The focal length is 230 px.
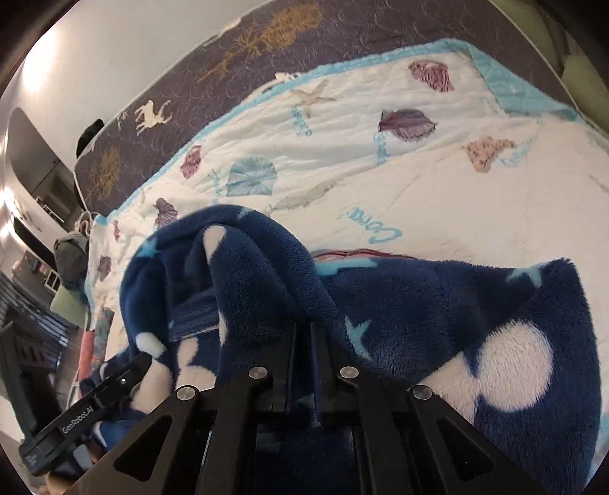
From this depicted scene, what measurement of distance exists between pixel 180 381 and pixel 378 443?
0.447ft

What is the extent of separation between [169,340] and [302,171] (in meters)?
0.304

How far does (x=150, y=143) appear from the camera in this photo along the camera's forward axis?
24.71 inches

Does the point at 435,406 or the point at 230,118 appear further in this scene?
the point at 230,118

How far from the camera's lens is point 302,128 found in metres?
0.356

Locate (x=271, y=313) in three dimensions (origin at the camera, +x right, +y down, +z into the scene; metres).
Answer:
(-0.016, 0.022, 0.111)

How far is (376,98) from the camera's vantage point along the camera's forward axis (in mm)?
319

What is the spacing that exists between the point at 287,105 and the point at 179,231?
0.350 meters

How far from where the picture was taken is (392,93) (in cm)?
31.2

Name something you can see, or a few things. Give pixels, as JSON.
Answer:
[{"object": "grey wall", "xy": [35, 180]}]

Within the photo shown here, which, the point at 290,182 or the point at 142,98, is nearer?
the point at 290,182

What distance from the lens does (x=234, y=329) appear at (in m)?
0.107

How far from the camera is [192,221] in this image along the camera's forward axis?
16.2 cm

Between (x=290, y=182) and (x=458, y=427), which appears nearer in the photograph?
(x=458, y=427)

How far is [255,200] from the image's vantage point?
14.23 inches

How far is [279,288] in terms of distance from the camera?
0.116 m

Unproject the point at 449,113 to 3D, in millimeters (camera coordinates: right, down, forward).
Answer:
(243, -260, 278)

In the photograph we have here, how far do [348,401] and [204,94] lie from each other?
79.6cm
